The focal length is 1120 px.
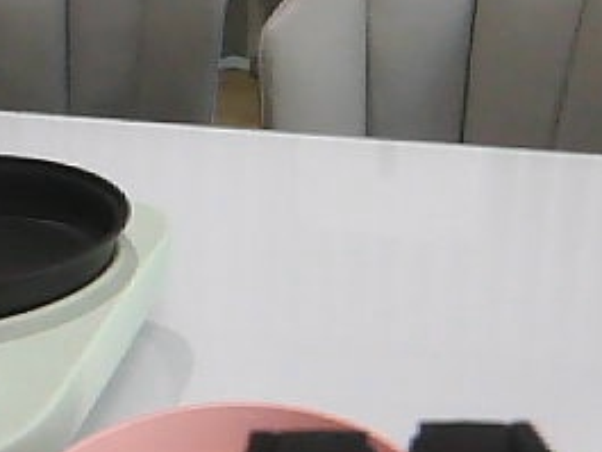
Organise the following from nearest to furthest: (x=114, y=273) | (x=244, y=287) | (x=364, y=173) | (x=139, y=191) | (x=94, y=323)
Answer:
1. (x=94, y=323)
2. (x=114, y=273)
3. (x=244, y=287)
4. (x=139, y=191)
5. (x=364, y=173)

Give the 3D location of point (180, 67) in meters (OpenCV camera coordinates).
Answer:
(-0.187, -0.248, 1.753)

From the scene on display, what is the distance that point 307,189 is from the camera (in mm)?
799

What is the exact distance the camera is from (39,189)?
1.900 feet

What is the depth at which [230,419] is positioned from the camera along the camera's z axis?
399 millimetres

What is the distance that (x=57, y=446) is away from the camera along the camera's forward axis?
40.9 centimetres

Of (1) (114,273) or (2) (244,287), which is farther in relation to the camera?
(2) (244,287)

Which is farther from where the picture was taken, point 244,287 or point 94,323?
point 244,287

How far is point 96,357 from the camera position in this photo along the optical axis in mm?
451

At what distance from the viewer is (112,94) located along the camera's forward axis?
5.999ft

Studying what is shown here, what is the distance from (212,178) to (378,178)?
0.400 ft

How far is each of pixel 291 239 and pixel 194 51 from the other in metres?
1.07

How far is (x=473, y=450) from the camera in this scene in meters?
0.11

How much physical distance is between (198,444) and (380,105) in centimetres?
99.0

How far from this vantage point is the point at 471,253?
27.52 inches

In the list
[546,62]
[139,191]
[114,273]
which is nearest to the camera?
[114,273]

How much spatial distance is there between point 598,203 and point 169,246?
36.4cm

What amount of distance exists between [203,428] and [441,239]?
34.9 cm

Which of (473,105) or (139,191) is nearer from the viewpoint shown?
(139,191)

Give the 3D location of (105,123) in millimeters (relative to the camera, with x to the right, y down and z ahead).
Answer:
(-160, -84, 926)

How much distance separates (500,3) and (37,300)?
0.97m

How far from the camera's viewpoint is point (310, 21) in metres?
1.30

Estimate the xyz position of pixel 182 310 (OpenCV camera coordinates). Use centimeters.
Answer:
(-6.3, 4.5, 60.8)
